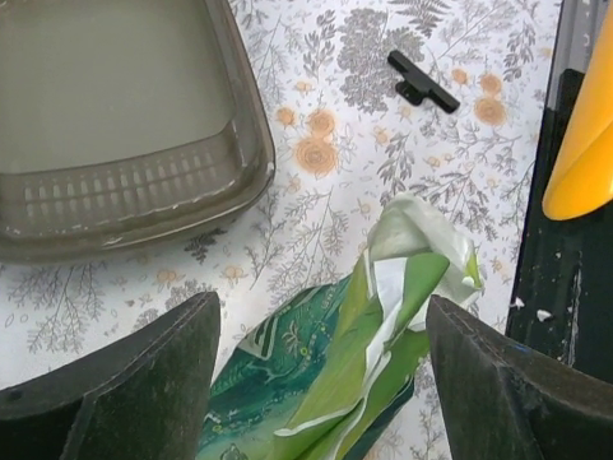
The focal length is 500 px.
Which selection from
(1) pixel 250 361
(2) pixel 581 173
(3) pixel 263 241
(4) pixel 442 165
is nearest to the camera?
(2) pixel 581 173

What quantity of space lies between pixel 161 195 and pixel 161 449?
32.2 centimetres

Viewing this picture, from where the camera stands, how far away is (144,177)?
1.343ft

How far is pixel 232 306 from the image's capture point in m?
0.455

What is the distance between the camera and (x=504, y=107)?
1.920 feet

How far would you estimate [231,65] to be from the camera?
449mm

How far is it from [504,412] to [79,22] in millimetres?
599

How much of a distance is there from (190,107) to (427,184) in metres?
0.260

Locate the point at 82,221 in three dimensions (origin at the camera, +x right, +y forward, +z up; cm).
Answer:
(-17.0, 38.6, 0.7)

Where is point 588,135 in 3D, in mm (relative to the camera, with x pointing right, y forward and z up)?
(88, 152, 29)

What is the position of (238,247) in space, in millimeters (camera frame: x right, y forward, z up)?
(-63, 477, -17)

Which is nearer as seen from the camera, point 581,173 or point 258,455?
point 581,173

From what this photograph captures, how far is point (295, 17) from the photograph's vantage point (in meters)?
0.597

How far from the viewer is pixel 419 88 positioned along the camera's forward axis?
56.8cm

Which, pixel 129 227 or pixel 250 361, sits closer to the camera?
pixel 250 361

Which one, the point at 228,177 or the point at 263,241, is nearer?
the point at 228,177

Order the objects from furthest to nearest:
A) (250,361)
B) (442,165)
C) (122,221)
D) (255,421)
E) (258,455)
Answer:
(442,165)
(122,221)
(250,361)
(255,421)
(258,455)

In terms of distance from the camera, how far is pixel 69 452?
6.7 centimetres

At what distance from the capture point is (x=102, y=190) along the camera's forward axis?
400 mm

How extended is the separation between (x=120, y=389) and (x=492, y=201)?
20.04 inches

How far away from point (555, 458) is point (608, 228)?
56.2 cm

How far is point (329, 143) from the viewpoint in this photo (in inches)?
21.07
